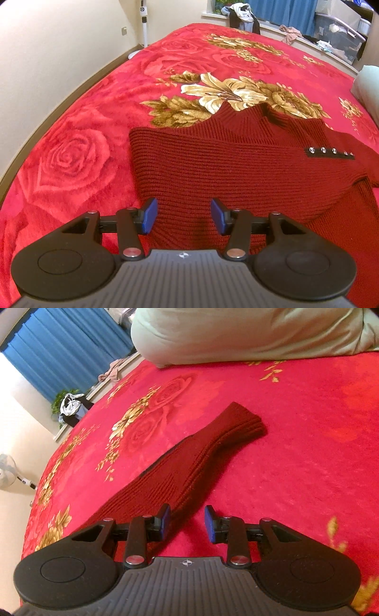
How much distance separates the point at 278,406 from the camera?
21.5 centimetres

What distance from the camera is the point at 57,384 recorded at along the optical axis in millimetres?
1677

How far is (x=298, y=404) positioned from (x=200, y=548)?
8.64 inches

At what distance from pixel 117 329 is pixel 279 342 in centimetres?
226.7

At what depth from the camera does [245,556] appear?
0.059 metres

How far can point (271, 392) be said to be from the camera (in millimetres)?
239

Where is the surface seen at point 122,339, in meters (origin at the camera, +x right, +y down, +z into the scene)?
(-0.821, -1.601, 1.707)

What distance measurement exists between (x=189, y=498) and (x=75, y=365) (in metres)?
2.449

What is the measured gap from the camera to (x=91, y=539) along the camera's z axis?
2.89 inches

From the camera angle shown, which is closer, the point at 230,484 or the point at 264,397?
the point at 230,484

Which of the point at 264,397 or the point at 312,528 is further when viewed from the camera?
the point at 264,397

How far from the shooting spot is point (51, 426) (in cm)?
152.7

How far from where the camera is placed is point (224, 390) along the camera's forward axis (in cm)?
30.8

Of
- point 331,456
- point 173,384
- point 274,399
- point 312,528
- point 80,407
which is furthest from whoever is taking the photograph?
point 80,407

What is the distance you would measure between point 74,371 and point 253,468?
8.111 ft

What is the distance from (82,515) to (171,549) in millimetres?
254

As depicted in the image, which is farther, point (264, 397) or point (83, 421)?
point (83, 421)

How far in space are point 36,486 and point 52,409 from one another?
3.241 feet

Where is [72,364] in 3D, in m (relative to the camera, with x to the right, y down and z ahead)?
(-1.477, -1.301, 1.631)

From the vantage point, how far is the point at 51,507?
48.9 cm

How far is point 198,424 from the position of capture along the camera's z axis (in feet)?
0.934

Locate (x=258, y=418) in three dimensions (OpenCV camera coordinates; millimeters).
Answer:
(84, -56, 194)

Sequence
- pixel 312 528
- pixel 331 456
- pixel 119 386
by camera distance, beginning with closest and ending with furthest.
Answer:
pixel 312 528 → pixel 331 456 → pixel 119 386
